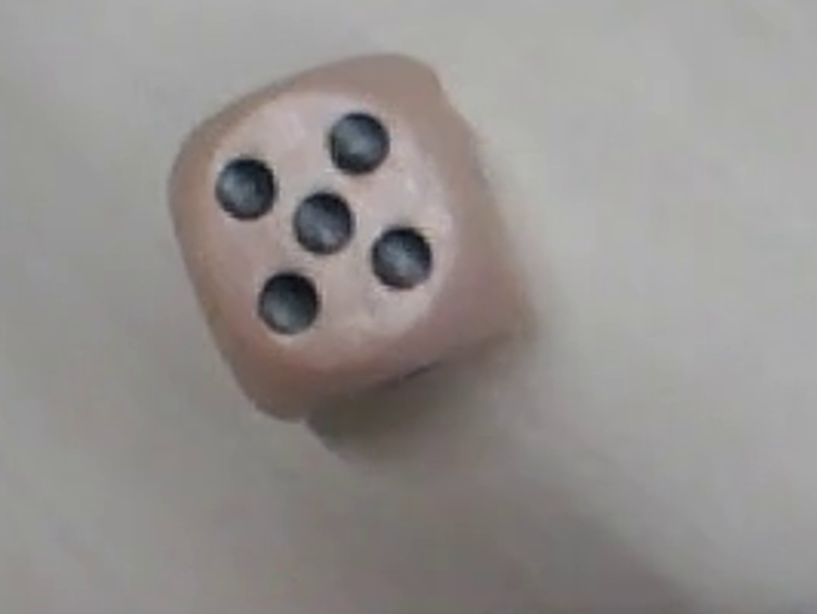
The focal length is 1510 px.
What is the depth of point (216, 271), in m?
0.141
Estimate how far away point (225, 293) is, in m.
0.141
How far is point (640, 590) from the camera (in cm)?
16.4
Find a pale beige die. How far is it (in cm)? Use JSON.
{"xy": [333, 311], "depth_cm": 14.0}
